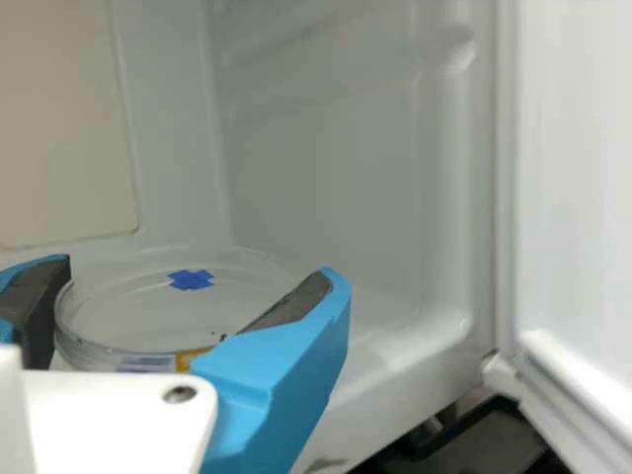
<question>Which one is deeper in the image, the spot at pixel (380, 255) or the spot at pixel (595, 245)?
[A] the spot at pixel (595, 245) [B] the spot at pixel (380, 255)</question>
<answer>B</answer>
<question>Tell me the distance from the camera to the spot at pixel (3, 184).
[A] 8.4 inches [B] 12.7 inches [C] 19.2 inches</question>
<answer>B</answer>
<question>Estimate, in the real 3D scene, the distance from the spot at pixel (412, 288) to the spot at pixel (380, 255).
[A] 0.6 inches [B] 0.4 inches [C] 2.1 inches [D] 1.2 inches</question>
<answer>D</answer>
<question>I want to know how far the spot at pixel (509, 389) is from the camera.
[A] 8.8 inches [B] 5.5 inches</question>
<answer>A</answer>
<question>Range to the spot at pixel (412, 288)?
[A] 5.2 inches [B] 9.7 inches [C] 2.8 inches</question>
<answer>B</answer>
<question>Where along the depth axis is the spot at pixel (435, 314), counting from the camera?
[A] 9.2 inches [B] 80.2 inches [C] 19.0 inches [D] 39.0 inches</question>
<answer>A</answer>
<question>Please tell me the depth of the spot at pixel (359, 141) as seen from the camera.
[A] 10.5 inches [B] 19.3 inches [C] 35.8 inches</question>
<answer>A</answer>
